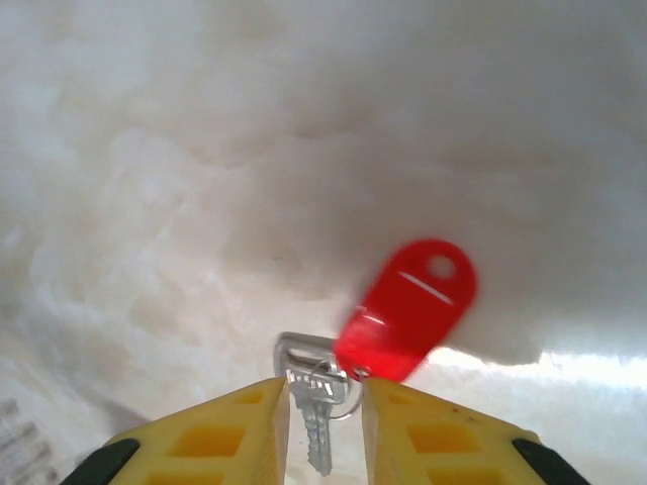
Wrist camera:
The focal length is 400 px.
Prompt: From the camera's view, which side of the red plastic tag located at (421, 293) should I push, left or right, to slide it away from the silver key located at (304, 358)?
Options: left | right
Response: left

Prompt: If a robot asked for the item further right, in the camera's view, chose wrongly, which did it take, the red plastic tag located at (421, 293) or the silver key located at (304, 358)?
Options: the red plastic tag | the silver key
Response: the silver key

